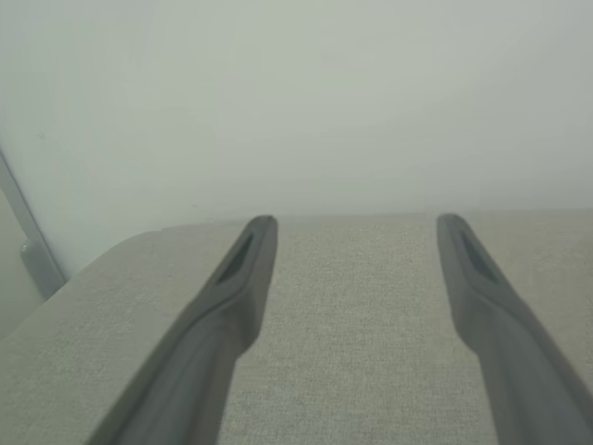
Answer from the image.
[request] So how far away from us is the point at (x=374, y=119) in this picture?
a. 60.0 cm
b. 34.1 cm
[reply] a
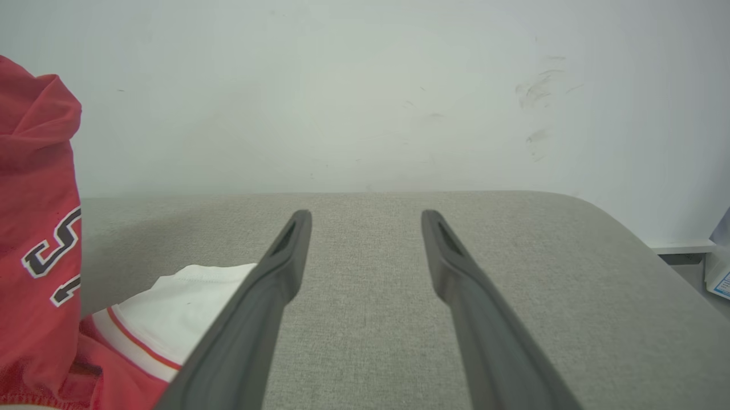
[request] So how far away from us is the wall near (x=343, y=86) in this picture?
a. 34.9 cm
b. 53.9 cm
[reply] b
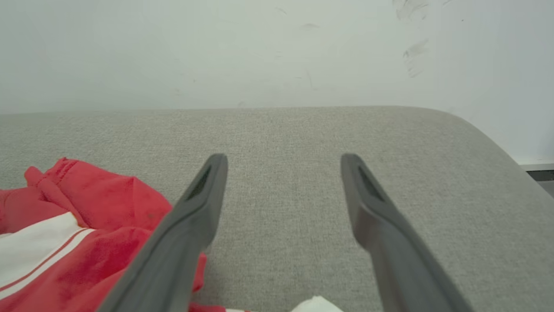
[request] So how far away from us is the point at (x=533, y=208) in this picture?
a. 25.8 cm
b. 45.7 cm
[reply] a
